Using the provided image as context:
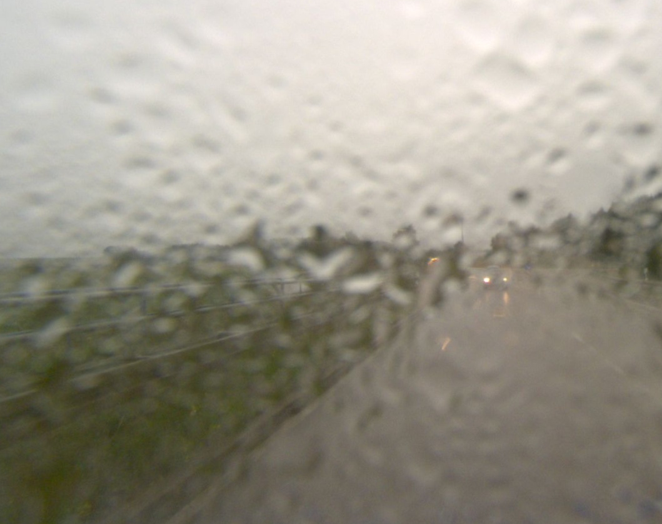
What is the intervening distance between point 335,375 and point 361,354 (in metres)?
1.53

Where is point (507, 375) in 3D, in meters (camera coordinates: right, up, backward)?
(2.70, -1.72, -8.30)

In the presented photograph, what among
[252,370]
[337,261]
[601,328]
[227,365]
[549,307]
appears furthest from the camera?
[337,261]

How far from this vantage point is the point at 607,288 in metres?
32.7

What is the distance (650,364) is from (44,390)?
9.07 meters

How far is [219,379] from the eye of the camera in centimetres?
653

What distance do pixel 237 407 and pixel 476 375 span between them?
12.4 feet

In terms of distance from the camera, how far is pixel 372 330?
13.9m

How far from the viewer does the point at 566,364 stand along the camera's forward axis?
29.1 feet

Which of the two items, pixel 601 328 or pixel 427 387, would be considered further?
pixel 601 328

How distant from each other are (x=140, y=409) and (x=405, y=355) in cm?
646

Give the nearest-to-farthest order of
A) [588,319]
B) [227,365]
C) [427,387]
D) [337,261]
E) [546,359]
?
[227,365] < [427,387] < [546,359] < [588,319] < [337,261]

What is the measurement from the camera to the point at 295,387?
24.5 feet

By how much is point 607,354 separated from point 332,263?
7141 centimetres

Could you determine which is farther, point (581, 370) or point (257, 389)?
point (581, 370)

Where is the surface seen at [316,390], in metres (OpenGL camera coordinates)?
(-0.12, -1.74, -7.93)

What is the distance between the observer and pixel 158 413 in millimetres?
6637

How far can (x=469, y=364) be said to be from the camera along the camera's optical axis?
9526 mm

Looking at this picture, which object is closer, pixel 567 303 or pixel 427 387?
pixel 427 387

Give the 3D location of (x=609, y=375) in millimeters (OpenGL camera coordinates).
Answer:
(4134, -1688, -7751)

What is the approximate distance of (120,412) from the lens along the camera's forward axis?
4932 mm

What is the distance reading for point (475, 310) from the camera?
811 inches

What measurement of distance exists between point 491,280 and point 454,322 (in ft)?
75.4
